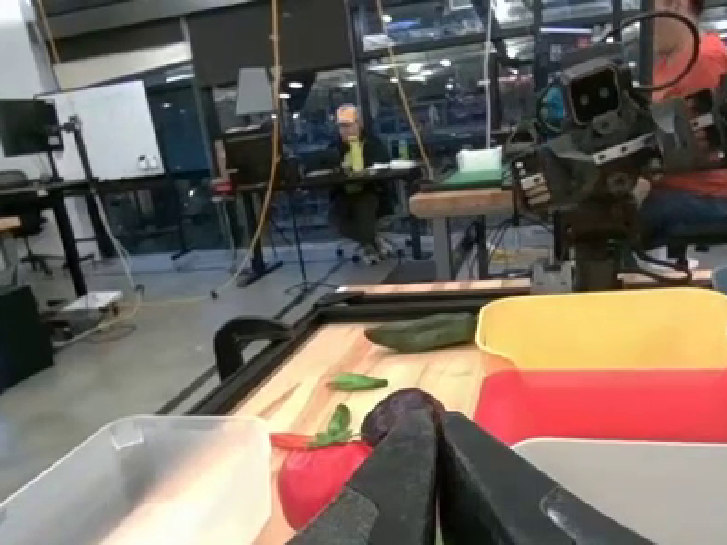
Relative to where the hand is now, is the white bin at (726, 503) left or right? right
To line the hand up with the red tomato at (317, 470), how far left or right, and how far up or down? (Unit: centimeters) left by 4.7, down by 14.0
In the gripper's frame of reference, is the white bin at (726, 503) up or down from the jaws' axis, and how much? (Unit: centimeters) down by 12.0
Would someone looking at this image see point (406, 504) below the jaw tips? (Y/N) Y
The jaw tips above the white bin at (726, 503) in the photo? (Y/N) Y
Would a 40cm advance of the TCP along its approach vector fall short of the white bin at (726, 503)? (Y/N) N
